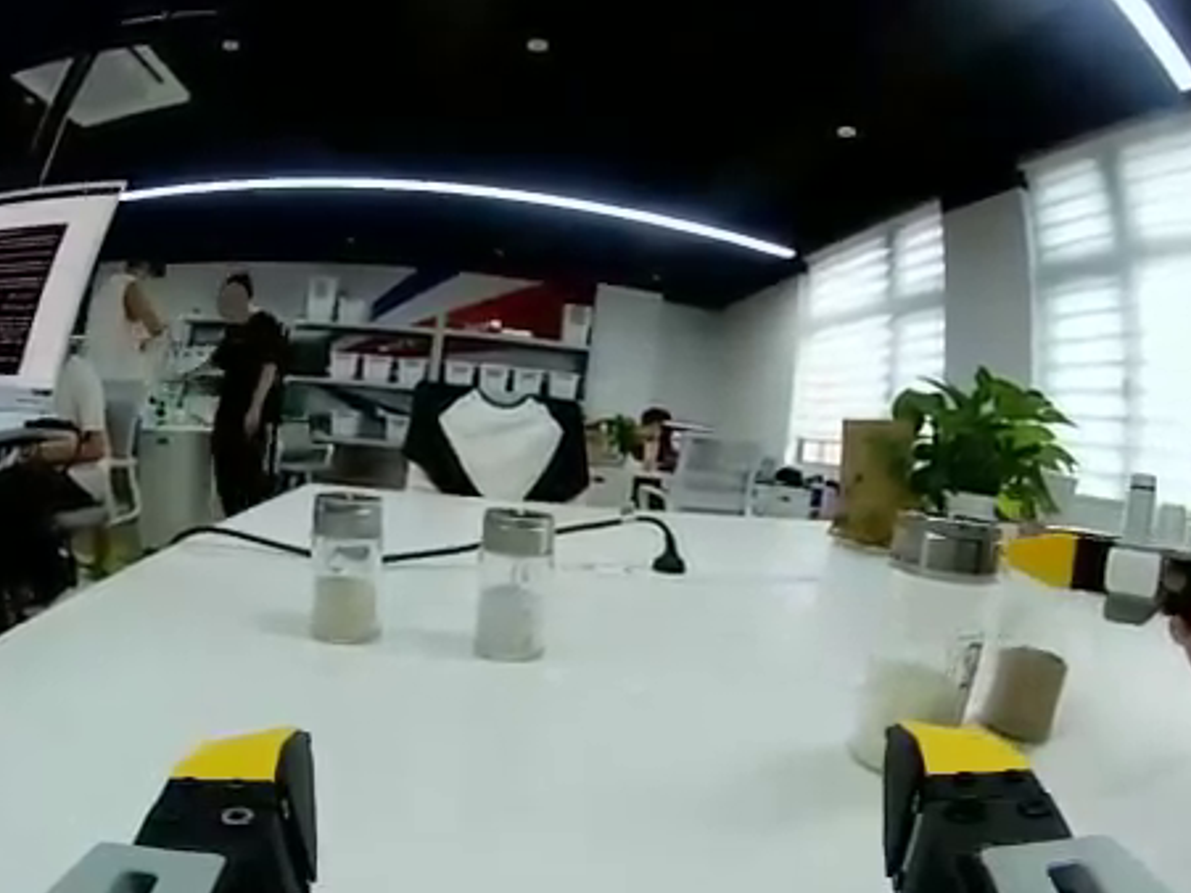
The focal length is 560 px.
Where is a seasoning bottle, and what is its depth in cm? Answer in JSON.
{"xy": [518, 537], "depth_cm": 31.5}
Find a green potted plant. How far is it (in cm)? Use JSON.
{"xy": [988, 442], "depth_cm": 76.9}
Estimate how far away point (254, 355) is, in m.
2.379
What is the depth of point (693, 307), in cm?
515.4
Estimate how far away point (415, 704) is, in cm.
24.7
